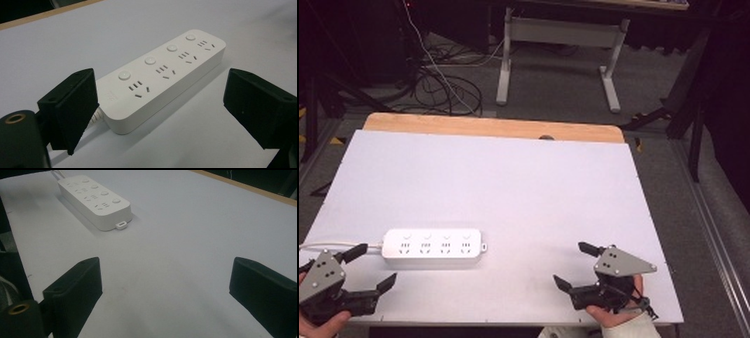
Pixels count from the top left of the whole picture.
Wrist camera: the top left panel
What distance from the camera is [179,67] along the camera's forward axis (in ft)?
0.661

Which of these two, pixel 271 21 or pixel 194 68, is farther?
pixel 271 21

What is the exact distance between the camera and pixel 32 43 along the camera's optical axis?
32.3cm

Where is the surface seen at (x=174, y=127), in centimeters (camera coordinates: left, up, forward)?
(-3.0, -4.9, 17.6)

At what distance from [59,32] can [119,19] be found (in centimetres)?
13.9

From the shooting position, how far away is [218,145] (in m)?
0.159

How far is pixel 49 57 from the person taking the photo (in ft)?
0.931

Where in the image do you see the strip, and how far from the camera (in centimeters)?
(159, 78), 18.9 centimeters

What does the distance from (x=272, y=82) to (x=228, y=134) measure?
0.375 ft

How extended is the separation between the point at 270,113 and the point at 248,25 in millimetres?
334

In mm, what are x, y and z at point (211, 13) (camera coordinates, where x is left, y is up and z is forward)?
(-152, 169, 374)

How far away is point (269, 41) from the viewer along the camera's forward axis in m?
0.283

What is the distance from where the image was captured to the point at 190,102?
0.651 feet

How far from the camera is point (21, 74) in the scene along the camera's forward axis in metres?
0.256

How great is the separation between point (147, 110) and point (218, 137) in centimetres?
8.0

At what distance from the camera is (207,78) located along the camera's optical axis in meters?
0.227

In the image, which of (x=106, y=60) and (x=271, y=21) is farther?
(x=271, y=21)

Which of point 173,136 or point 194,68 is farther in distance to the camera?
point 194,68
